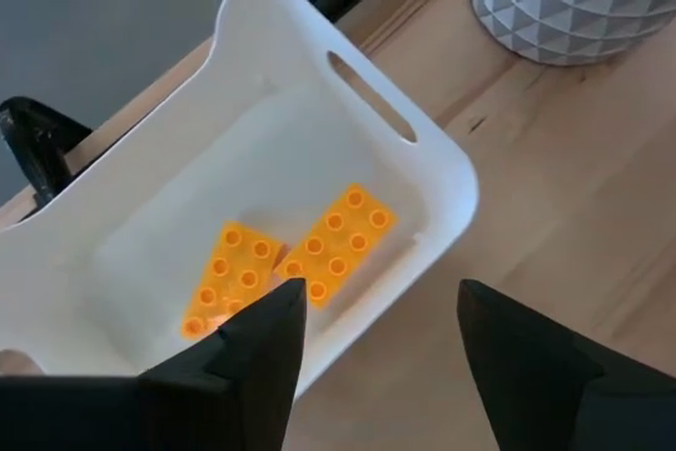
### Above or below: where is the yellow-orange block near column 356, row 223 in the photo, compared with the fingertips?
above

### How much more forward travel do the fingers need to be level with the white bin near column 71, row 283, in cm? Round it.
10 cm

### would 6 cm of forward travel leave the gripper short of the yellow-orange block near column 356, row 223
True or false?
true

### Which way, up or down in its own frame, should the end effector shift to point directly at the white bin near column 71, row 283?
down

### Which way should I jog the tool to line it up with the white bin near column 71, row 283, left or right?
left

